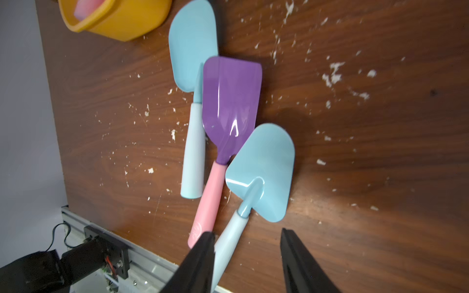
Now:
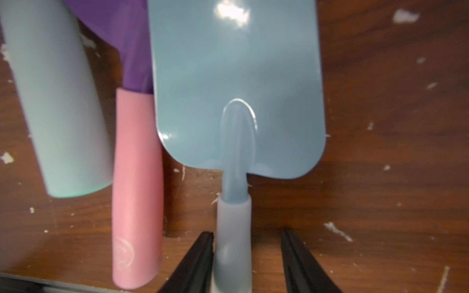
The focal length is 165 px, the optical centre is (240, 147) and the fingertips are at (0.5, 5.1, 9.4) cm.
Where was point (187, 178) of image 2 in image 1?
[229, 202]
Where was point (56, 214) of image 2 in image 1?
[159, 204]
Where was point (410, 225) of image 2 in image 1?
[334, 259]
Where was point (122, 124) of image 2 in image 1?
[212, 174]
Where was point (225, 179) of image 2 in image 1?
[242, 204]
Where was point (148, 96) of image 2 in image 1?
[224, 166]
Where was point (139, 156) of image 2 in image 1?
[214, 189]
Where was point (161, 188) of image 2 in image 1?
[218, 204]
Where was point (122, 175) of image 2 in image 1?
[206, 194]
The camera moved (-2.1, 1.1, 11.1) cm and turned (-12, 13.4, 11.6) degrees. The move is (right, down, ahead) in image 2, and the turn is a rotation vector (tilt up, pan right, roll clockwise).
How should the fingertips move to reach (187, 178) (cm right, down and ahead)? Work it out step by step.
In image 1: (229, 202)
Lens distortion: small, but non-square pixels can throw off triangulation
Estimated depth ≈ 10.0 cm
Right of the camera = (x − centre x) × depth / focal length = (187 − 240) × 10.0 / 165 = -3.2 cm
Down from the camera = (y − centre y) × depth / focal length = (178 − 147) × 10.0 / 165 = 1.9 cm
Offset = (right, down, depth) − fingertips = (-3.2, 1.9, 10.0) − (0.5, 5.1, 9.4) = (-3.7, -3.2, 0.6) cm
If I closed now, would that point be between the fingertips? no
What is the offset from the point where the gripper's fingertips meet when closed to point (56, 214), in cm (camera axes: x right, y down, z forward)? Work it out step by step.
In image 1: (159, 204)
Lens distortion: small
With the camera's turn undone = (159, 204) rotated by (12, -13.4, -11.6) degrees = (123, 193)
Shift in x = 123 − 56 = 67 px
Pixels from centre = 123 − 240 = -117 px
Depth = (focal length × move right − pixels from centre × move ahead) / shift = (165 × (-2.1) − (-117) × 11.1) / 67 = (-346.5 − (-1298.7)) / 67 = 952.2 / 67 = 14.2 cm
Right of the camera ≈ -15.9 cm
Down from the camera ≈ 5.4 cm
Offset = (right, down, depth) − fingertips = (-15.9, 5.4, 14.2) − (0.5, 5.1, 9.4) = (-16.4, 0.3, 4.8) cm
If I closed now, would that point be between the fingertips? no
